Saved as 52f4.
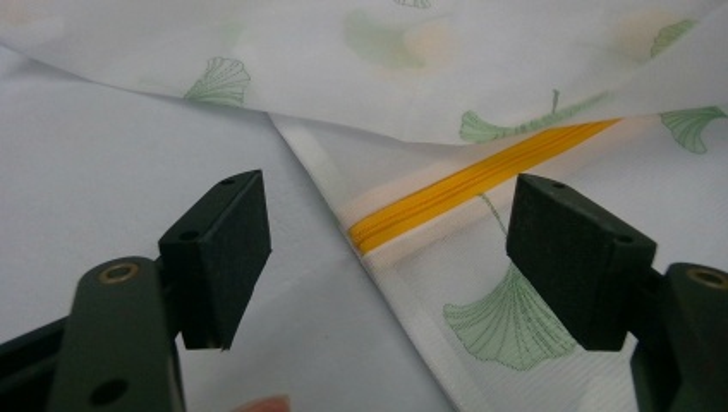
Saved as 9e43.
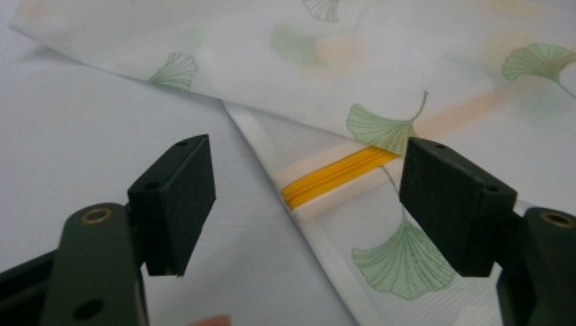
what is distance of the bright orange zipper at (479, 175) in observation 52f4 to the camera It's 15 centimeters away.
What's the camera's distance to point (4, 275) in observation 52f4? Approximately 13 centimeters.
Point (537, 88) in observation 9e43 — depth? Roughly 19 centimeters.
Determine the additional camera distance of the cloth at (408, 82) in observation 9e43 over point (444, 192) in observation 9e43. Something like 10 centimeters.
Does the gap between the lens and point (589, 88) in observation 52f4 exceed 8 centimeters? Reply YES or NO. YES.
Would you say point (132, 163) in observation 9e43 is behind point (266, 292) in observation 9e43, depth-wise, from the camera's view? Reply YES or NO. YES.
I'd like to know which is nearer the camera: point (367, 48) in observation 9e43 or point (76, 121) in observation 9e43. Should be point (76, 121) in observation 9e43.
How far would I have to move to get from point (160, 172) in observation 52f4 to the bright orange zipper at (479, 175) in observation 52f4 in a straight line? Roughly 13 centimeters.
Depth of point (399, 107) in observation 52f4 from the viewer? Somewhere near 17 centimeters.
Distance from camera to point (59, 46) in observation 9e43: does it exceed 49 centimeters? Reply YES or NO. NO.
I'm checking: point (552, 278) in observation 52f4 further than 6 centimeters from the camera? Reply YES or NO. YES.
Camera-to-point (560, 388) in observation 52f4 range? Looks like 12 centimeters.
